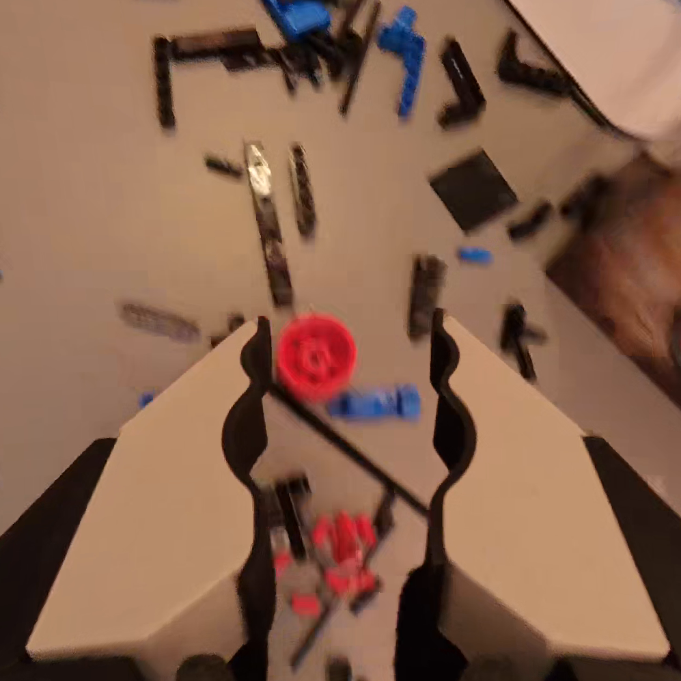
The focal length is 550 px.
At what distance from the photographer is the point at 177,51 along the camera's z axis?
0.810 ft

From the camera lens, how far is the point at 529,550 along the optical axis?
0.232 feet

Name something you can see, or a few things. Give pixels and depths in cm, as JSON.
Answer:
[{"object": "red wheel hub", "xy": [315, 356], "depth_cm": 22.1}]

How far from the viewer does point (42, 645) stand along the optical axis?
60 millimetres

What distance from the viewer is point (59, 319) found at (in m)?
0.217

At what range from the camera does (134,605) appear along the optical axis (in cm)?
6.4

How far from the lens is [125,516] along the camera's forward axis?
7.6 cm

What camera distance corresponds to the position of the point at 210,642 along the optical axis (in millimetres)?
66

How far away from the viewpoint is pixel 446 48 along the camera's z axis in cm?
27.1
